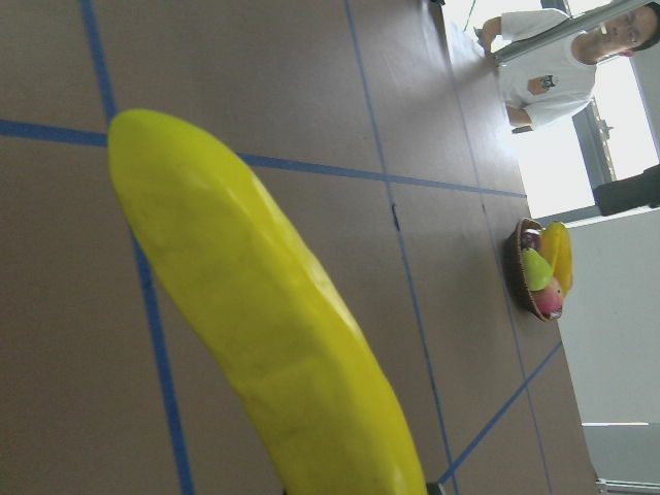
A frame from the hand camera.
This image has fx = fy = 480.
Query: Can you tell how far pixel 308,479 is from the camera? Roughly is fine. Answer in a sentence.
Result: That's 13 cm.
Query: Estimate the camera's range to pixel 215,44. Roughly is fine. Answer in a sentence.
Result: The camera is 44 cm from pixel 215,44.
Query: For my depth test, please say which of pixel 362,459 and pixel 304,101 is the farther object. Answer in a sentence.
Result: It would be pixel 304,101.
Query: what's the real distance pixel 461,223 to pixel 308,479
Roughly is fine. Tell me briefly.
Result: Estimated: 77 cm.
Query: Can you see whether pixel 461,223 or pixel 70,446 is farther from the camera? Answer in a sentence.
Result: It's pixel 461,223.
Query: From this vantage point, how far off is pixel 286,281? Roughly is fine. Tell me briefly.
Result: Close to 13 cm.
